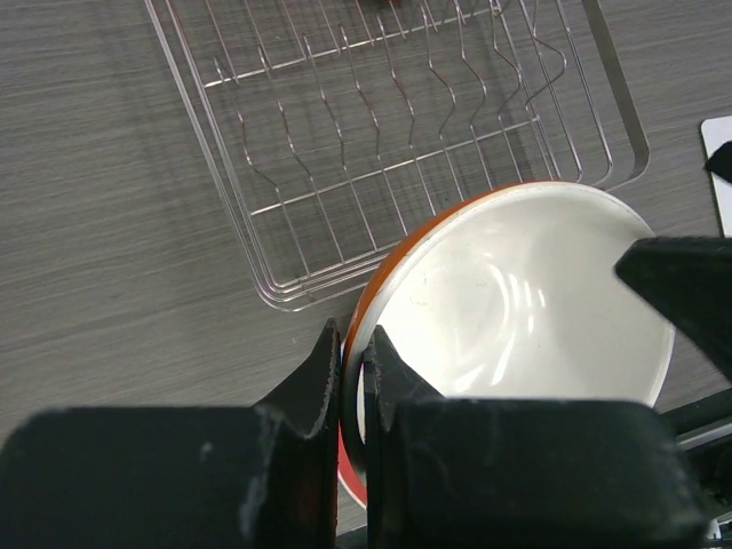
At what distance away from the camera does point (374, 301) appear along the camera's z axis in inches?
4.51

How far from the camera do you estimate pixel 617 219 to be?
0.13m

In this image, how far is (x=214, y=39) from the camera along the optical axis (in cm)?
38.1

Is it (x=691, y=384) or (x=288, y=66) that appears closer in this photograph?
(x=288, y=66)

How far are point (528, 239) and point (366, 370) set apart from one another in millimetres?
83

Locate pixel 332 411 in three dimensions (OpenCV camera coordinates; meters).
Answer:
(-0.006, 0.023, 0.077)

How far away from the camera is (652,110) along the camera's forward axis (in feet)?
1.53

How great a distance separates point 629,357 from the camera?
0.16 metres

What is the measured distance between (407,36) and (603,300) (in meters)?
0.35

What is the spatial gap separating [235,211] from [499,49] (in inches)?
11.71

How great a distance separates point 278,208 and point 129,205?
0.12 m

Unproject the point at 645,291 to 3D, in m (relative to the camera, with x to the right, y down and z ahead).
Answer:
(0.078, 0.004, 0.125)

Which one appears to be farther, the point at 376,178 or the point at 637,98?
the point at 637,98

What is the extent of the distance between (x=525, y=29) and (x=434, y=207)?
207mm

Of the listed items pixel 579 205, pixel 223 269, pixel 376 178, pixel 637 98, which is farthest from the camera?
pixel 637 98

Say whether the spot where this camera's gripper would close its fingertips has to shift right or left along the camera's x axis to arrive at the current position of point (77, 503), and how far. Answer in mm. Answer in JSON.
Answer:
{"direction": "left", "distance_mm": 16}

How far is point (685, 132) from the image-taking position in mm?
476

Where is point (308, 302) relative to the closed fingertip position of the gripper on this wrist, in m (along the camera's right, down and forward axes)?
(-0.047, 0.004, 0.239)

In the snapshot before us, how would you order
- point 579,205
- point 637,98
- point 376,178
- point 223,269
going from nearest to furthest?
1. point 579,205
2. point 223,269
3. point 376,178
4. point 637,98

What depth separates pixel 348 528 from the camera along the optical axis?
388 millimetres

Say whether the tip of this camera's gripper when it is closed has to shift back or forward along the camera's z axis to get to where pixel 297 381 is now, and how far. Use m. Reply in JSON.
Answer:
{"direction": "back", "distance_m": 0.054}

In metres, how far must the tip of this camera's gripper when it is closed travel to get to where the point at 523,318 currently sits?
0.07

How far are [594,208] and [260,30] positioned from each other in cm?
36.0

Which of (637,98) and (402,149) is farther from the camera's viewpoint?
(637,98)

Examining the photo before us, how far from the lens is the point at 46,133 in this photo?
0.35 m

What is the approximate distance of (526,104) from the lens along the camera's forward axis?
438mm

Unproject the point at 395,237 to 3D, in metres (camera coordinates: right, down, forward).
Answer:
(0.025, -0.036, 0.406)
